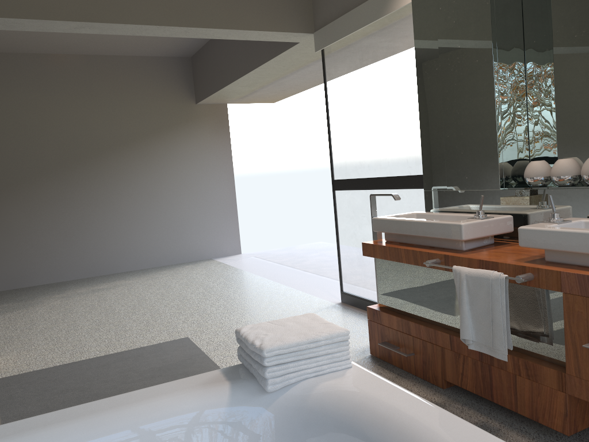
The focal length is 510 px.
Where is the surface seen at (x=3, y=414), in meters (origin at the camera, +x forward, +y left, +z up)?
(2.77, 1.58, -1.08)

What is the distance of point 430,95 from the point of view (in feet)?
10.2

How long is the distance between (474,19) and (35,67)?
586 centimetres

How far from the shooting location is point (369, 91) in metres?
6.39

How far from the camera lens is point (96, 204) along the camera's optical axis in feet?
22.9

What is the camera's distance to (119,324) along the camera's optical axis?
4.40 meters

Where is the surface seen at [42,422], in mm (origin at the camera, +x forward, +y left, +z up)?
(1478, 731, -599)

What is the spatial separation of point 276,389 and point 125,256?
6057 mm

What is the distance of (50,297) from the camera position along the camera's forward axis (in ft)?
19.2

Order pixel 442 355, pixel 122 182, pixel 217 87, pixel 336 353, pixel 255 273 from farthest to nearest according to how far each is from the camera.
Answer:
pixel 122 182
pixel 217 87
pixel 255 273
pixel 442 355
pixel 336 353

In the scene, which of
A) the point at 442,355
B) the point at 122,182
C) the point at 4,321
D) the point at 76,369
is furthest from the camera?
the point at 122,182

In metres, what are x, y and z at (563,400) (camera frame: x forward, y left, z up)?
(1.98, -1.05, -0.72)

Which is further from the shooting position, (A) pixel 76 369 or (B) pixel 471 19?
(A) pixel 76 369

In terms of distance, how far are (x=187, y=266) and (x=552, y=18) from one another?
5.69m

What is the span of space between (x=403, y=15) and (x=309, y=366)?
795 centimetres

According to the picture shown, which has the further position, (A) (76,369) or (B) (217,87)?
(B) (217,87)

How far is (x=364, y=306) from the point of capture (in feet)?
13.7

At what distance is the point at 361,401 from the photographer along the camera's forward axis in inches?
57.4

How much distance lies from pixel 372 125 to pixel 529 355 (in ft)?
14.7

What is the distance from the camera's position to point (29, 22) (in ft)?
11.1

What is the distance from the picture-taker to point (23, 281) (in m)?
6.62

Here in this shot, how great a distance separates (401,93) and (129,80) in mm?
3794

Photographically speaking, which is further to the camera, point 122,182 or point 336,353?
point 122,182
